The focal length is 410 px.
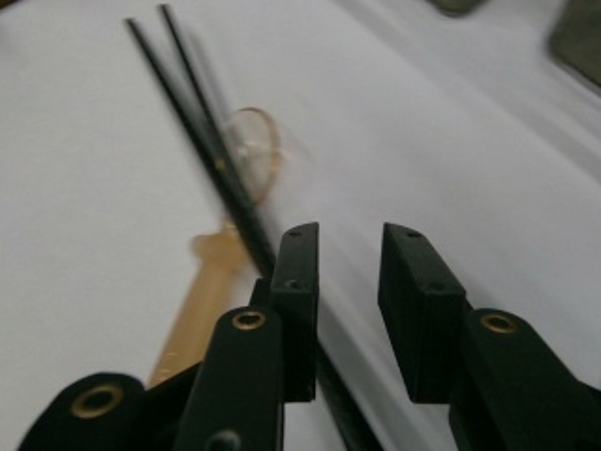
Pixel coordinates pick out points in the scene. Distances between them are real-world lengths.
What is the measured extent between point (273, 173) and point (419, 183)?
57 mm

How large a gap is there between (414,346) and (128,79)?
18.2cm

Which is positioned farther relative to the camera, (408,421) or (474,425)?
(408,421)

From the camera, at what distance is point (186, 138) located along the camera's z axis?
17.7cm

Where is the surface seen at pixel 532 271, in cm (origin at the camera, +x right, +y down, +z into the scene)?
(7.8, 1.6, 13.5)

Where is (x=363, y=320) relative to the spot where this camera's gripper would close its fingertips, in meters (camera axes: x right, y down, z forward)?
(0.010, 0.023, 0.025)

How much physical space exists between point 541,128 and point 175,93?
156mm

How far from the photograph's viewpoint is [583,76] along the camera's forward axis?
0.16m

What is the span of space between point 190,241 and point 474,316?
0.373 ft

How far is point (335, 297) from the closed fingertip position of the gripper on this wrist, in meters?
0.03

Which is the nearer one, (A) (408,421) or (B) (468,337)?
(B) (468,337)

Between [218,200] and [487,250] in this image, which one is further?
[218,200]

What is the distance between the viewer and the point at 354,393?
129 mm

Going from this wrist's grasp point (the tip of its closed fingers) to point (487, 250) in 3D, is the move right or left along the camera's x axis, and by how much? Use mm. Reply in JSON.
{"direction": "right", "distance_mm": 54}

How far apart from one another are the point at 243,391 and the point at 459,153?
0.13m

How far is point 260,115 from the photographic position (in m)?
0.18

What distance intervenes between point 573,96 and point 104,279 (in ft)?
0.65

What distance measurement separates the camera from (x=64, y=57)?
0.682 feet

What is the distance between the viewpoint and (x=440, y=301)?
7.3cm

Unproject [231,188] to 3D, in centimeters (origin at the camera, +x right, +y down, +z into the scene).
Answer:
(-2.7, -1.4, 16.1)

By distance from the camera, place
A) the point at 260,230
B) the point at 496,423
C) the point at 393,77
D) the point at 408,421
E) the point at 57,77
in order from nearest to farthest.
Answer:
the point at 496,423
the point at 408,421
the point at 260,230
the point at 393,77
the point at 57,77

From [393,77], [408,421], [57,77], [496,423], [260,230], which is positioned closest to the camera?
[496,423]

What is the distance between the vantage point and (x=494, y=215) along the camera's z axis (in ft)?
0.47

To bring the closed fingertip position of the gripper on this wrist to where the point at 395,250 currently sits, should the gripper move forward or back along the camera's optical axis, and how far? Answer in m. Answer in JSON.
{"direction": "back", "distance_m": 0.020}

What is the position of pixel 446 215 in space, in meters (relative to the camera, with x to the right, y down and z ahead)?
(0.053, -0.004, 0.147)

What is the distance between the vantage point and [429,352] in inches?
2.93

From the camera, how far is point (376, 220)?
15.0cm
